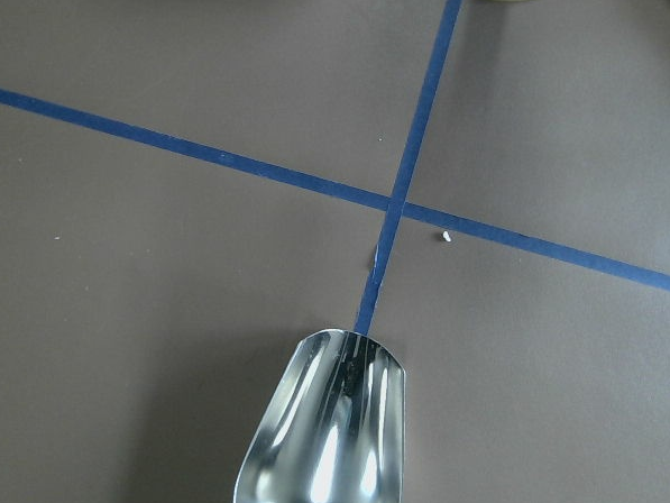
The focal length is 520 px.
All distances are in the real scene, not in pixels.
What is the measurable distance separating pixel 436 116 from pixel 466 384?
18.2 cm

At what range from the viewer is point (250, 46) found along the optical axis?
1.181 feet

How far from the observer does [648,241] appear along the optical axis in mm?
350

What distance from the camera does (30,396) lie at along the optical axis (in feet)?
1.13

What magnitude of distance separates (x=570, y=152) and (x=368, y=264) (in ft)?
0.52

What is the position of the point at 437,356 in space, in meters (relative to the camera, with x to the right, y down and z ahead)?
(0.068, 0.070, 0.345)

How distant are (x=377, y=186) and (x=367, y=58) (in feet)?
0.29

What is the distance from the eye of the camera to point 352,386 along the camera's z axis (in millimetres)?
327

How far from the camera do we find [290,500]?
0.31 meters

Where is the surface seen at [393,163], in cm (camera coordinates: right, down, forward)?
(4.0, -6.0, 35.4)

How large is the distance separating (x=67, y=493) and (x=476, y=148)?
356mm

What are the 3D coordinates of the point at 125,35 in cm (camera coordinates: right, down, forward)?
(-14.6, -15.0, 36.1)

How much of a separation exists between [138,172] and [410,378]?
0.757 ft

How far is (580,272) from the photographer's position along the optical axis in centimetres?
34.8

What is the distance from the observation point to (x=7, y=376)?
13.55 inches

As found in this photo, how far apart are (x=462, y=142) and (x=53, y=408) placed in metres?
0.33

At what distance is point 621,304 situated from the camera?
13.66 inches

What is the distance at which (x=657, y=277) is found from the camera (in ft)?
1.14
